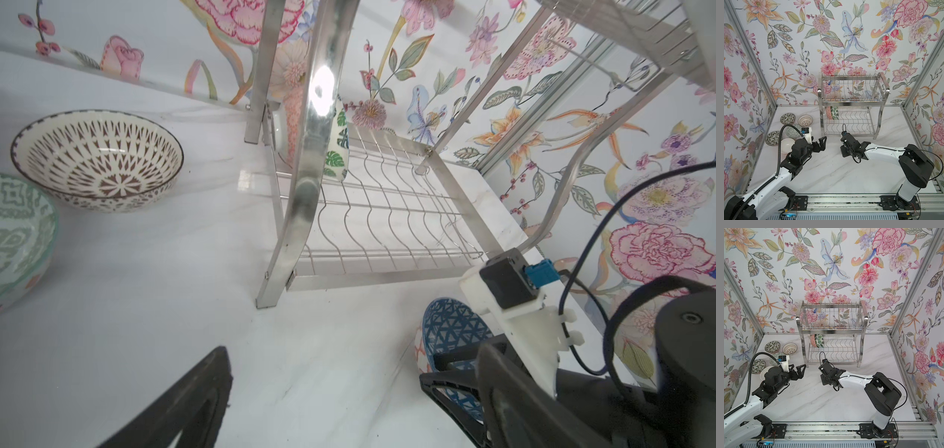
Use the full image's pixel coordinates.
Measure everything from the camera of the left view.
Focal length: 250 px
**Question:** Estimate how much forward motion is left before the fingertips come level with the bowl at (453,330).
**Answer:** 6.4 in

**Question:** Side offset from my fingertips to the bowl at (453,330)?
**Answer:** 5.0 in to the right

